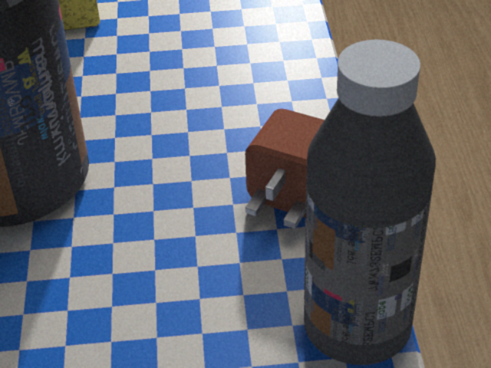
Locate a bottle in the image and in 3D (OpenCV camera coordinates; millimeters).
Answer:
(367, 207), at (47, 9, 359)

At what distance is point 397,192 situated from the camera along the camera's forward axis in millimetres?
356

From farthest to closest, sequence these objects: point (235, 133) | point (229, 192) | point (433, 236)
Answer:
point (433, 236), point (235, 133), point (229, 192)

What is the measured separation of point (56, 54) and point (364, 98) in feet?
0.59

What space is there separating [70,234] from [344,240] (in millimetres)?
177

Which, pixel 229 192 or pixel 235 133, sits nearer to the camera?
pixel 229 192

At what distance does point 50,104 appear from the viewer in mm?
461

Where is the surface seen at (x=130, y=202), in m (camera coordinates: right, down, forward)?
(-0.063, 0.010, 0.510)

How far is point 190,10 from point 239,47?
0.190 feet

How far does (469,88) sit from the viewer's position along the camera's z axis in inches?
79.44

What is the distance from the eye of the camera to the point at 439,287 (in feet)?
5.28

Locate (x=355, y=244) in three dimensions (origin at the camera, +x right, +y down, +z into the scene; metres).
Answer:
(0.044, 0.024, 0.374)

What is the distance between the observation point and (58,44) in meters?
0.46

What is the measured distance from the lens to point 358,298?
0.40 metres

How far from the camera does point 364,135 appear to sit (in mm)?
348

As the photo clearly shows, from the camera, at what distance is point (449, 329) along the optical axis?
1.54 metres

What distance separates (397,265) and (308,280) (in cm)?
4.6

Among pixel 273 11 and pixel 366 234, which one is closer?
pixel 366 234
